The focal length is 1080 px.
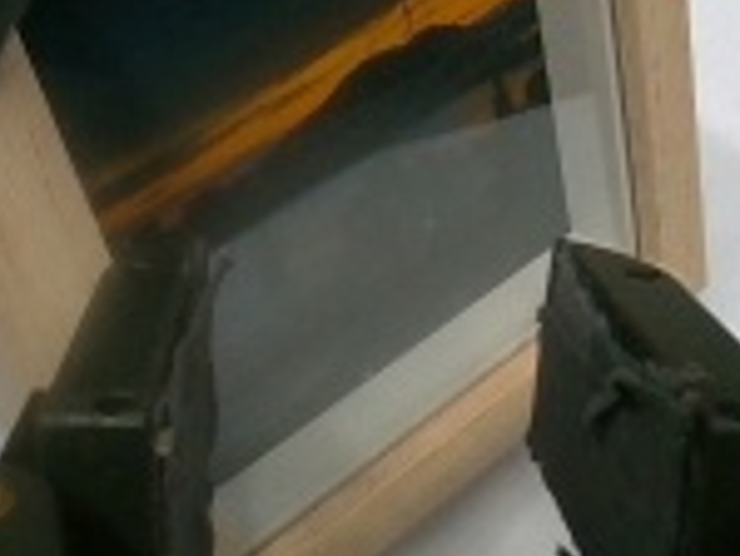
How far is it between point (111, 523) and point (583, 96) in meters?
0.127

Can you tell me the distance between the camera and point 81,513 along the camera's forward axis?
2.80 inches

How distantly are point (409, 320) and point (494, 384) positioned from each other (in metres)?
0.020

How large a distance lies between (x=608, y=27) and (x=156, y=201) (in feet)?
0.288

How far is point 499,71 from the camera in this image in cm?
16.6

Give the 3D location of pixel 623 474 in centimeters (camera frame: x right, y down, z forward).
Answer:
(1.9, 1.5, 8.2)

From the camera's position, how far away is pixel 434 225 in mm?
167

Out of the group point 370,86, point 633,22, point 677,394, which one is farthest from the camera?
point 633,22

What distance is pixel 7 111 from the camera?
0.092 m

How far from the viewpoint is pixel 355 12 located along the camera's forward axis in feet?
0.448

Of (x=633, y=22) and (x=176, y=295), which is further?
(x=633, y=22)

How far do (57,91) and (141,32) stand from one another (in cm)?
1.1

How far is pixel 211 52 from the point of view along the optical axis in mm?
126

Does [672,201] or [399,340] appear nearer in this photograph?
[399,340]

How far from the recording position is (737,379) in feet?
0.252

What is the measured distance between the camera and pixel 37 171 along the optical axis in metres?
0.096

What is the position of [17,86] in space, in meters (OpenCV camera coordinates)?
(-0.031, -0.017, 0.092)

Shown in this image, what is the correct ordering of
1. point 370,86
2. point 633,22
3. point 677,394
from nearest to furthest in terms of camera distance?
point 677,394 < point 370,86 < point 633,22

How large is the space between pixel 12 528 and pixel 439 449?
113 millimetres

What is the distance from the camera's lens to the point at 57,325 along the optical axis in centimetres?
10.4

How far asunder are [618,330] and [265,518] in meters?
0.087

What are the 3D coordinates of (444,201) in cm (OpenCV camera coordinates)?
(1.1, -1.2, 16.7)

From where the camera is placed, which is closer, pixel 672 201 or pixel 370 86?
pixel 370 86
